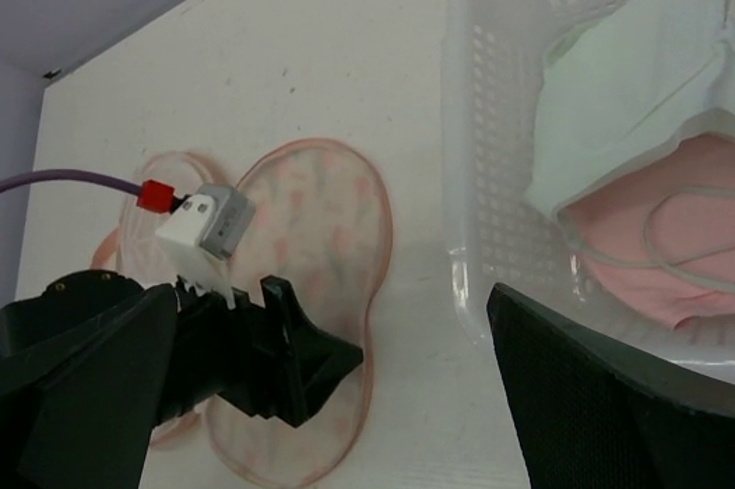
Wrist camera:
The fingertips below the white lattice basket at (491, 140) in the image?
Yep
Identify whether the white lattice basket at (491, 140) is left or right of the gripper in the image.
Right
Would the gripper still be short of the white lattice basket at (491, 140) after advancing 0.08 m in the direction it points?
Yep
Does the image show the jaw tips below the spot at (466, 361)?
Nope
